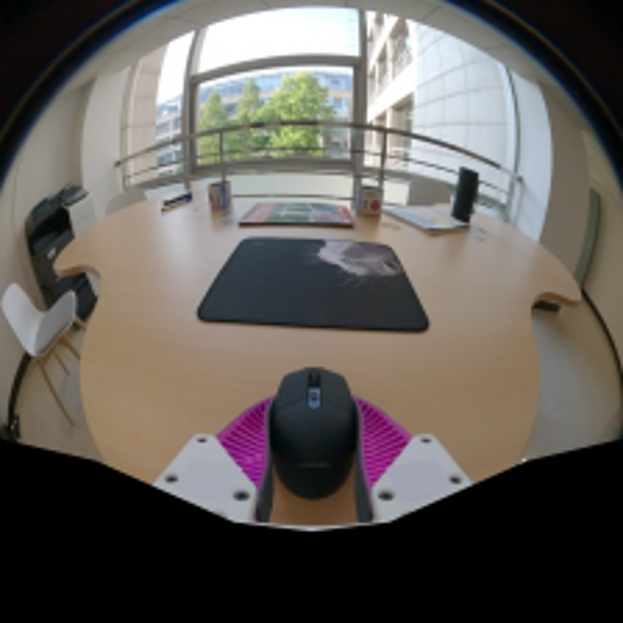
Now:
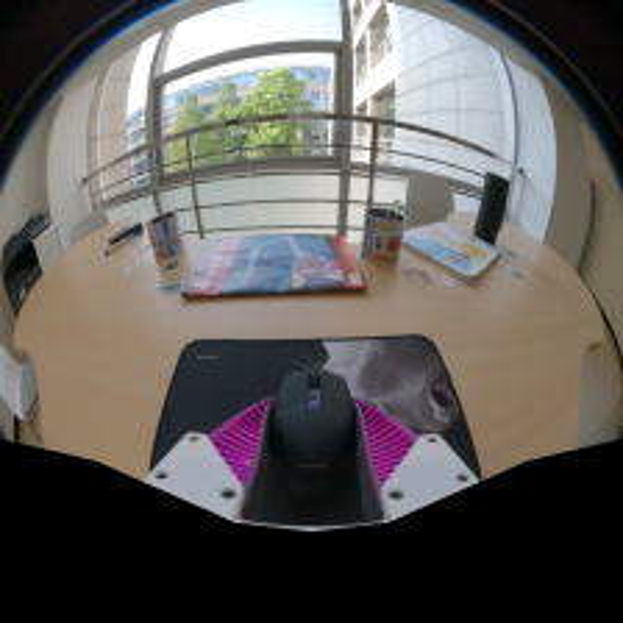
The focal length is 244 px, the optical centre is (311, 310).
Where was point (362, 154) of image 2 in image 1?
[373, 159]
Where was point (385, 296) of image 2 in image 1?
[365, 231]
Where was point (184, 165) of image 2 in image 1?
[216, 158]
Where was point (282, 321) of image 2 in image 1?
[301, 234]
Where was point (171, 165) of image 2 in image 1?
[203, 157]
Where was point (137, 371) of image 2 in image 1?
[207, 251]
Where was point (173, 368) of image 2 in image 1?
[234, 248]
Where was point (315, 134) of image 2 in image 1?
[335, 141]
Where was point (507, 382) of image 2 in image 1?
[446, 273]
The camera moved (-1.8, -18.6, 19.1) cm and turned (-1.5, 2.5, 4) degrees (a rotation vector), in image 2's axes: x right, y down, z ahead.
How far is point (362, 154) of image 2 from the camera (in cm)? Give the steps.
Same point in image 1: (373, 159)
Lens distortion: too large to triangulate
Depth by eye ≈ 142.5 cm
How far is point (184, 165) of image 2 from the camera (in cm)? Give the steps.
Same point in image 1: (216, 158)
Lens distortion: too large to triangulate
Depth by eye ≈ 146.9 cm
